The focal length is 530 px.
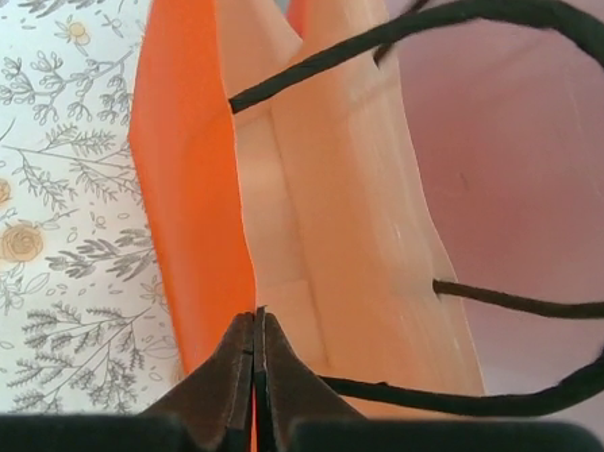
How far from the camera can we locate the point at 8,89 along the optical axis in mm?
368

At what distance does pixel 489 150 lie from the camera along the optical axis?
0.915 ft

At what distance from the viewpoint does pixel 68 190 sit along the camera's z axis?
37.5 cm

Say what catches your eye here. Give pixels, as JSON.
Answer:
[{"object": "orange bag", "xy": [189, 170]}]

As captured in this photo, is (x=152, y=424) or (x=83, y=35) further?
(x=83, y=35)

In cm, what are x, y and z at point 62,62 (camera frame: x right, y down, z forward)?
(-17.6, -12.0, 38.2)

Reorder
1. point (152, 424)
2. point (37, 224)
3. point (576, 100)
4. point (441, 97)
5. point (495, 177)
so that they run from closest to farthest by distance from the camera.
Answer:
1. point (152, 424)
2. point (576, 100)
3. point (495, 177)
4. point (441, 97)
5. point (37, 224)

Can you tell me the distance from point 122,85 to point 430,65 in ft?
0.739

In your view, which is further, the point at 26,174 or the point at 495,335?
the point at 26,174

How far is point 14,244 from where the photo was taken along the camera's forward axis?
0.359m

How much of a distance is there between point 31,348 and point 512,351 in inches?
12.33

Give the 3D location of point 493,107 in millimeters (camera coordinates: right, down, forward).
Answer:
(93, -58, 270)

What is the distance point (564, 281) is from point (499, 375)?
8.6 cm

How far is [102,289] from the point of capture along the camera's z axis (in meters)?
0.376

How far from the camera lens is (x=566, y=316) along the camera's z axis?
0.838ft

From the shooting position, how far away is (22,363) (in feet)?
1.159

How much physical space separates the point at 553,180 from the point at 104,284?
0.294m

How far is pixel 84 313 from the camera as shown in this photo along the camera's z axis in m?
0.370
